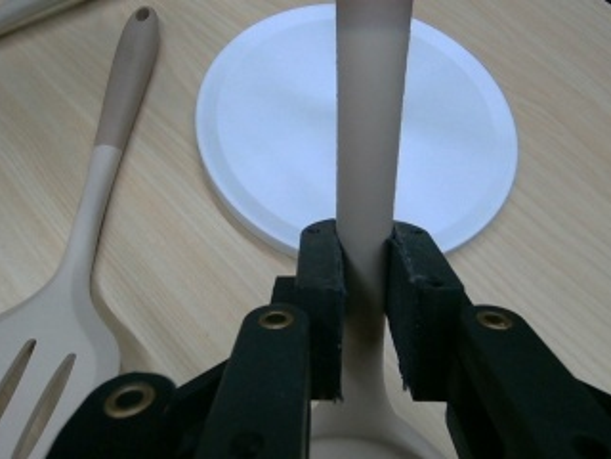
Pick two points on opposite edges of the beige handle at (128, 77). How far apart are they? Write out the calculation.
Real span ≈ 2.1 cm
Edge pixels: (111, 72), (146, 83)
Span in pixels = √((146 - 111)² + (83 - 72)²) = 37 px
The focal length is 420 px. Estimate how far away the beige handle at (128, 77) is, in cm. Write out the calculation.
Depth = focal length × real span / span in pixels = 420 × 2.1 / 37 = 23.8 cm
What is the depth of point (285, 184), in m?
0.238
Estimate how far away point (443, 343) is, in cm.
7.6
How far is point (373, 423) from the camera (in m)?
0.099
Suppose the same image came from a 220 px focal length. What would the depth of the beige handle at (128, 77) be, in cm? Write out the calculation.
Depth = focal length × real span / span in pixels = 220 × 2.1 / 37 = 12.5 cm
